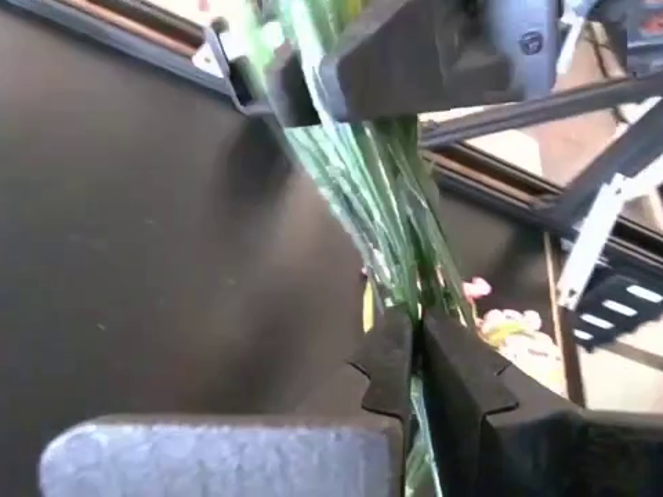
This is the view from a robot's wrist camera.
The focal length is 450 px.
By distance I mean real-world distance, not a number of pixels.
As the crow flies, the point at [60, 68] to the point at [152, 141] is 11.4 cm.
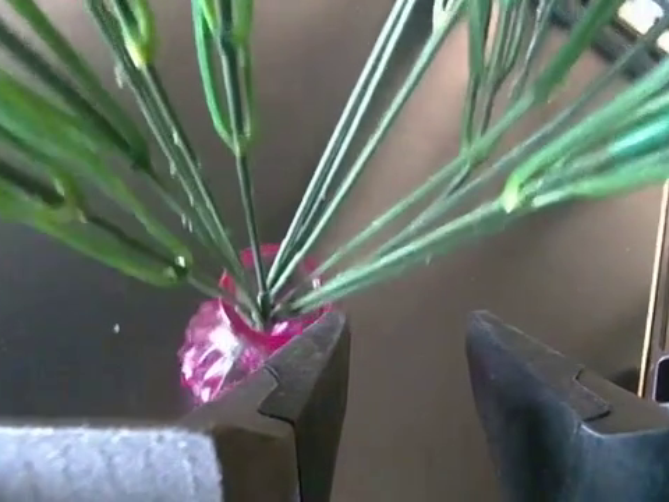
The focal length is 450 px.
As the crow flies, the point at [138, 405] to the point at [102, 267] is 7.5 cm.
